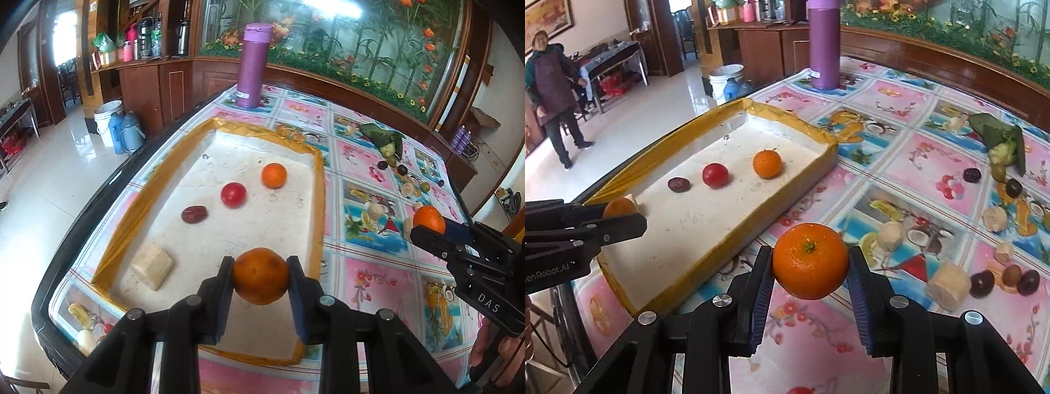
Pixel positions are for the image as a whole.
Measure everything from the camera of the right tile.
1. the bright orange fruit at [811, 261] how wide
~3 cm
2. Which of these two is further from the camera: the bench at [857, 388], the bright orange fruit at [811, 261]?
the bench
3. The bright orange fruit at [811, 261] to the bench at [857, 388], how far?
~13 cm
